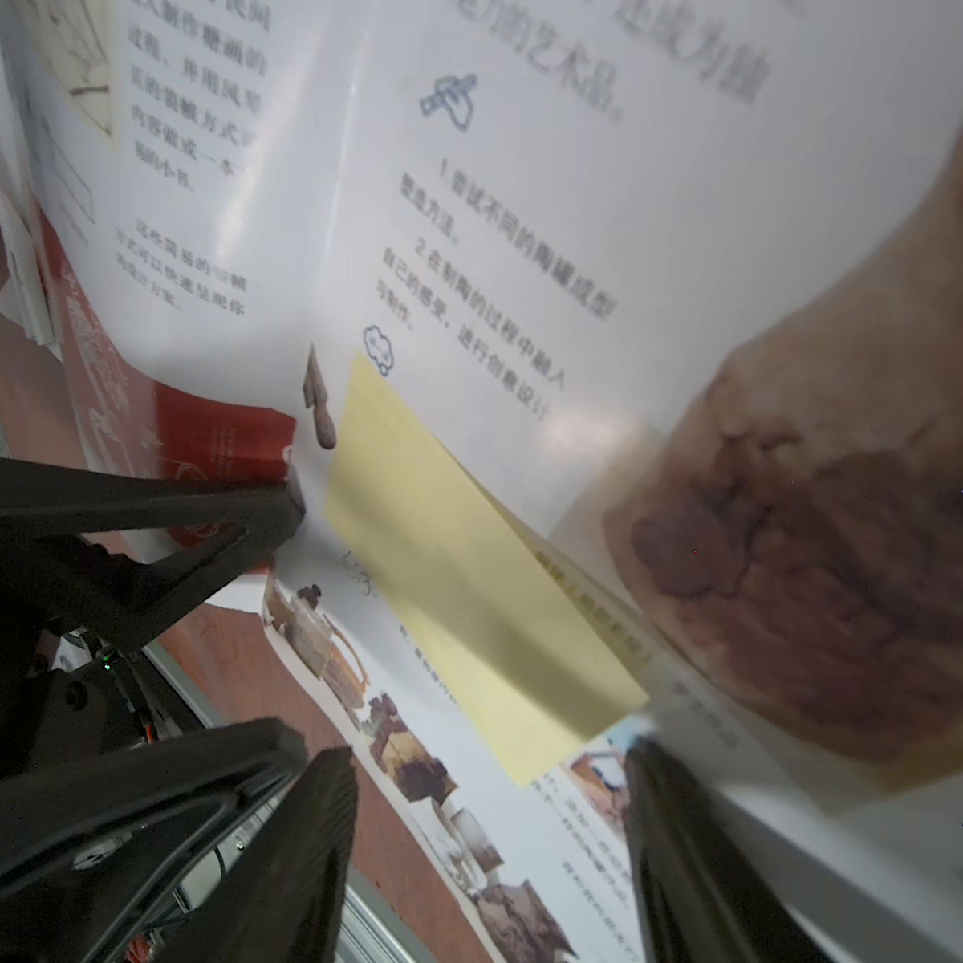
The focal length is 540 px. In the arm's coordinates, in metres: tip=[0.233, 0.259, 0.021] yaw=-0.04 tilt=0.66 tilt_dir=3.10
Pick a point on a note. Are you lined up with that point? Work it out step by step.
Note: pixel (497, 599)
Going straight down, the gripper lands at: (553, 717)
Offset right in the image ≈ -0.013 m
Offset up in the image ≈ 0.022 m
Image right, in the arm's axes = (cos(yaw), sin(yaw)) = (cos(-0.04), sin(-0.04)) = (0.999, -0.040)
Image up, in the arm's axes = (-sin(yaw), cos(yaw)) = (0.040, 0.999)
Move = offset right * image right + offset up * image up = -0.013 * (0.999, -0.040) + 0.022 * (0.040, 0.999) = (-0.012, 0.022) m
Goal = tip + move = (0.233, 0.259) + (-0.012, 0.022) = (0.221, 0.281) m
Length of the move = sqrt((-0.012)^2 + 0.022^2) = 0.025 m
Lined up (within 0.02 m)? 0.025 >= 0.02, so no
